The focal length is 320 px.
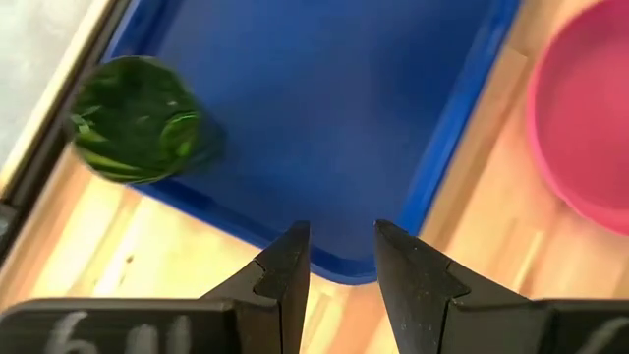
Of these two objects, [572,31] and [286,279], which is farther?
[572,31]

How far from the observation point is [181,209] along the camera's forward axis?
0.31m

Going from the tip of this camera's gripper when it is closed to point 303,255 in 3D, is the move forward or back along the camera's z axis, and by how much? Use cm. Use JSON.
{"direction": "back", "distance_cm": 2.9}

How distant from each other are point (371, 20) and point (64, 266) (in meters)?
0.41

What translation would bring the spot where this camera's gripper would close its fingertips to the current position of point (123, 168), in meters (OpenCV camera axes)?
(-0.154, -0.027, 0.125)

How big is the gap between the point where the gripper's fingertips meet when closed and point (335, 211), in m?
0.23

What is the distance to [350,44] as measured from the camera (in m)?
0.34

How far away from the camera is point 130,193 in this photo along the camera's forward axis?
326 millimetres

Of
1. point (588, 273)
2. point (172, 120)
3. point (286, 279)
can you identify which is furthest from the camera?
point (588, 273)

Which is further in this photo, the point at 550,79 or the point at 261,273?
the point at 550,79

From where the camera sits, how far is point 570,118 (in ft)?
1.14

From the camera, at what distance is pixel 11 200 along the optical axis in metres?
0.31

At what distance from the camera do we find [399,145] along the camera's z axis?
340 mm

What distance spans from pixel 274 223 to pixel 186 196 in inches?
3.68

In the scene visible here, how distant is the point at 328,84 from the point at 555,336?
326mm

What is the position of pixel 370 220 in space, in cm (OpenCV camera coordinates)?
(5.6, 4.3, 33.6)

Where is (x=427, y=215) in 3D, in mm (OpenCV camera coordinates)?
(110, 36, 317)

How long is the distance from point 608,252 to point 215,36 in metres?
0.49

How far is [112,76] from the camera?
0.23 m

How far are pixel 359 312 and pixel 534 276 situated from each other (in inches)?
7.63

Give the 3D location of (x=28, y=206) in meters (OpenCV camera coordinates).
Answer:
(-0.289, 0.027, 0.315)

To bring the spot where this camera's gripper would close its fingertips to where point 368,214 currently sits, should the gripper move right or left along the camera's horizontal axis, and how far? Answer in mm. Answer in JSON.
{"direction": "right", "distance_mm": 44}

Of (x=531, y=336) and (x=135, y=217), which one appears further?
(x=135, y=217)

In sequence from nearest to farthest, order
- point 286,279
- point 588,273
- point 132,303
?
point 132,303 → point 286,279 → point 588,273

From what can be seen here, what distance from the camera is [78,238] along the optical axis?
0.32 meters

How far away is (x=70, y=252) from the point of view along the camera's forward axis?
322mm

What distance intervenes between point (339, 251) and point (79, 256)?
0.27 m
